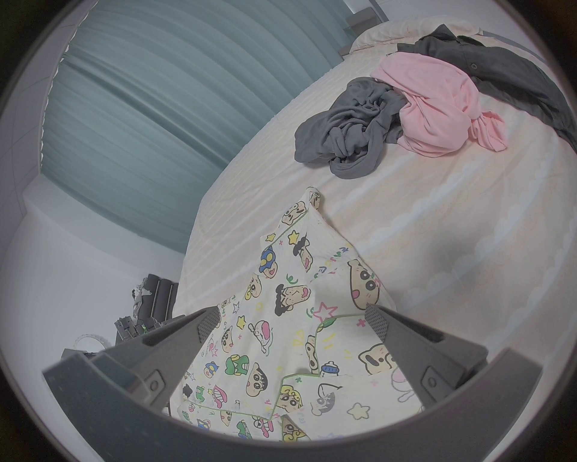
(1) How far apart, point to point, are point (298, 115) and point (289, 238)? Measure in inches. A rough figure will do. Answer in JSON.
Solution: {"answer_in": 23}
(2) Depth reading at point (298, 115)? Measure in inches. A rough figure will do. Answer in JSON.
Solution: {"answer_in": 22}
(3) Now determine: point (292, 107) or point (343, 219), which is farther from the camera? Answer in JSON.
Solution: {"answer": "point (292, 107)"}
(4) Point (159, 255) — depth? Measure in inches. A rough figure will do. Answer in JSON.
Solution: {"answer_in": 71}
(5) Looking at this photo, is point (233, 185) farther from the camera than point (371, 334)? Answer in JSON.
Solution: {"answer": true}
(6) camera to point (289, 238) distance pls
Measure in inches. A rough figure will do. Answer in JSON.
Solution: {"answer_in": 10}
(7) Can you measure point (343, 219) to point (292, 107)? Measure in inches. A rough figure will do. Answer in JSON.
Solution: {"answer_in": 32}
